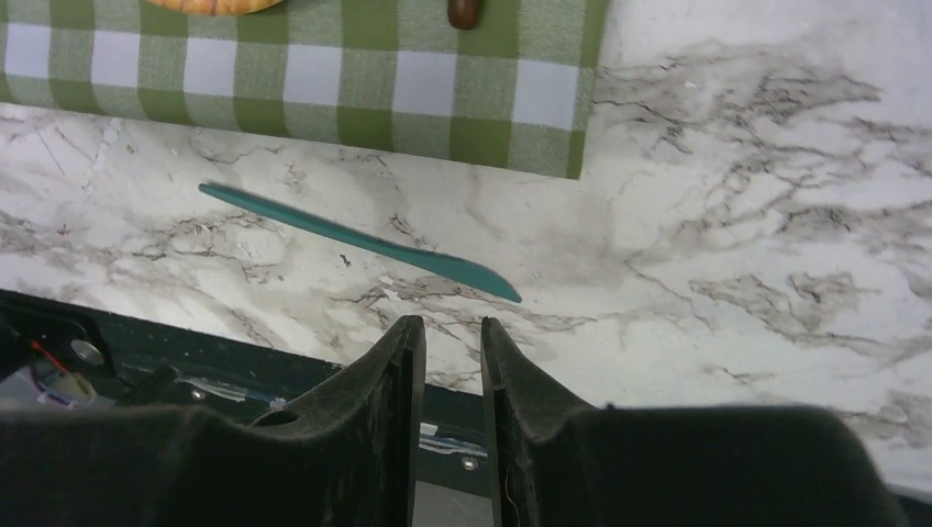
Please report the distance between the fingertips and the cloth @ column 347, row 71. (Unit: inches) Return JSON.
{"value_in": 4.8}
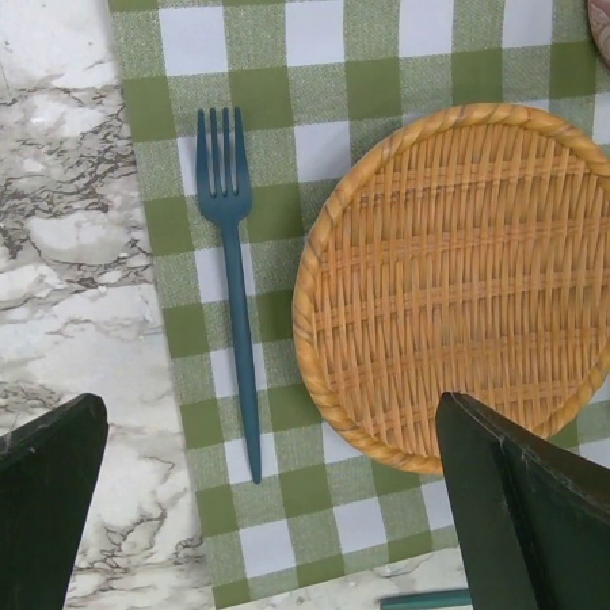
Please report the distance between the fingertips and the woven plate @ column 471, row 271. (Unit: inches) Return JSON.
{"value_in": 6.7}
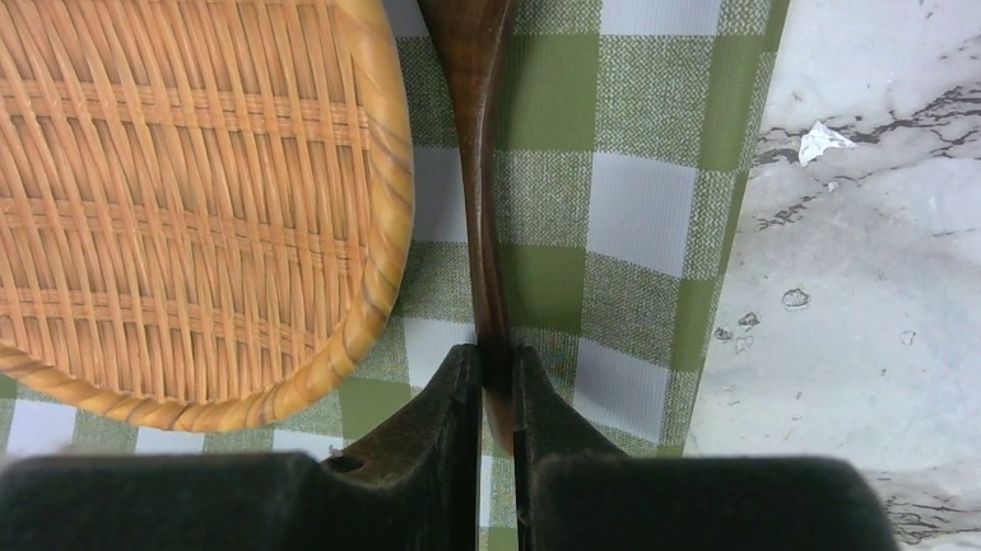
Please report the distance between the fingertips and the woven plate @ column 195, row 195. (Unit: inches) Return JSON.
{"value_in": 3.5}
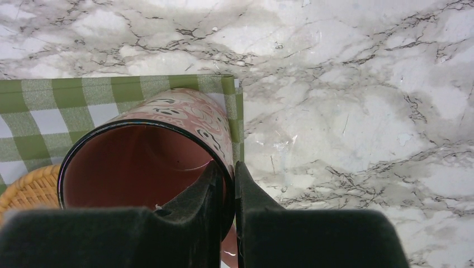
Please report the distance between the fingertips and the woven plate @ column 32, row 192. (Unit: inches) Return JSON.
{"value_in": 8.1}
